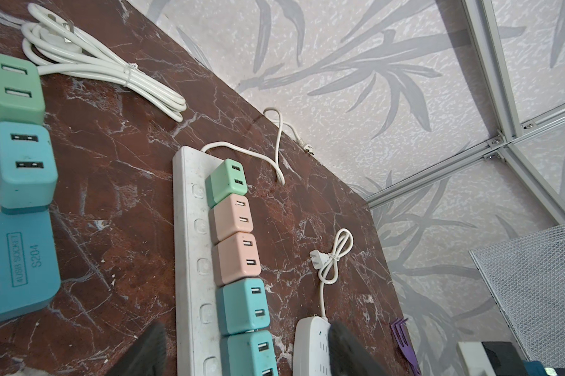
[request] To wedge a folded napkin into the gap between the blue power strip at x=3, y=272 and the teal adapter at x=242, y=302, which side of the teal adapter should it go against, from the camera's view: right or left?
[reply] Left
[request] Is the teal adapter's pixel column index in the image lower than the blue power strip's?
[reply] No
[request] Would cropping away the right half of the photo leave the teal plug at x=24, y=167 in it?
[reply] Yes
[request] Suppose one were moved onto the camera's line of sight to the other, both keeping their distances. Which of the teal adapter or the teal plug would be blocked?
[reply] The teal adapter
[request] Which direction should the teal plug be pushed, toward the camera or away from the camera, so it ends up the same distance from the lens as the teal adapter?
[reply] Away from the camera
